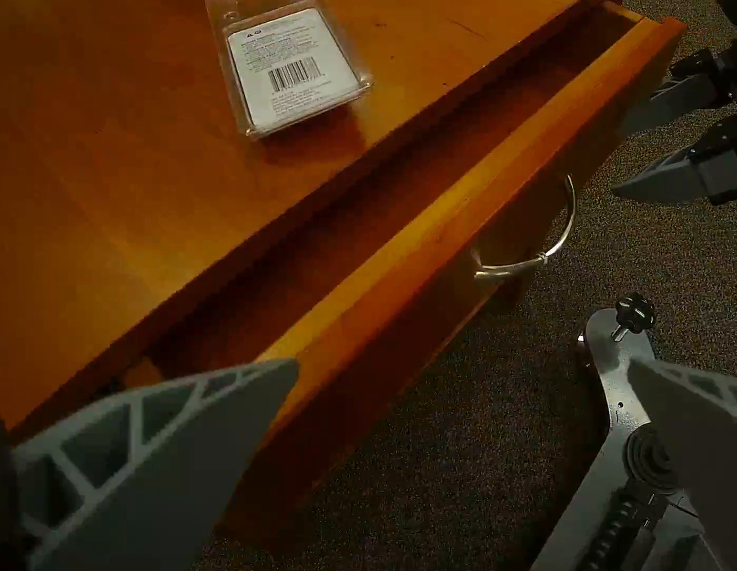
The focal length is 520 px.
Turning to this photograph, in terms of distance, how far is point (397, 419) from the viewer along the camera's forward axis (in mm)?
803

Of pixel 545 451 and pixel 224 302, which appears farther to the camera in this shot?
pixel 545 451

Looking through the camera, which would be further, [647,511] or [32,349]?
[647,511]

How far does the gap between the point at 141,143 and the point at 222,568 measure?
0.648 m

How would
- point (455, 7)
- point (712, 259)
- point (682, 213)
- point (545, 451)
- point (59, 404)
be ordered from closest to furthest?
point (59, 404)
point (455, 7)
point (545, 451)
point (712, 259)
point (682, 213)

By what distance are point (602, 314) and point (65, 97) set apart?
0.734 meters

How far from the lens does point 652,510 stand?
581 millimetres

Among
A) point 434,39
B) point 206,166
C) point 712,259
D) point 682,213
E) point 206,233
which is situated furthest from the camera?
point 682,213

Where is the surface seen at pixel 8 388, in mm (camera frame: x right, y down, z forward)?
(-145, 42, 205)

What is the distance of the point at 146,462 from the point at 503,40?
31.9 cm

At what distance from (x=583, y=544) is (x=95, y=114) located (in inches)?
26.55

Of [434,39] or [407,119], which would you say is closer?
[407,119]

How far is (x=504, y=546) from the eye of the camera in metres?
0.699

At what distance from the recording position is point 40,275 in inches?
9.19

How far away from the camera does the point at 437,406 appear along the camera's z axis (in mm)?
809

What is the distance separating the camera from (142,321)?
22.0 centimetres

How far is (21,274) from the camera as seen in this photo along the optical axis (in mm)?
234

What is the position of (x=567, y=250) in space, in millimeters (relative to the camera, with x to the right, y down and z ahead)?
(378, -61, 935)

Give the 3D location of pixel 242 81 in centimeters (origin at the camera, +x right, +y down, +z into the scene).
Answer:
(-7.1, -11.0, 27.6)

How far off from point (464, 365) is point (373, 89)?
62.3cm

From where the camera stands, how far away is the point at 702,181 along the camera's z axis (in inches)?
9.94

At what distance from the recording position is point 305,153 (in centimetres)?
26.2

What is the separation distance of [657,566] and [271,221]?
2.061 ft
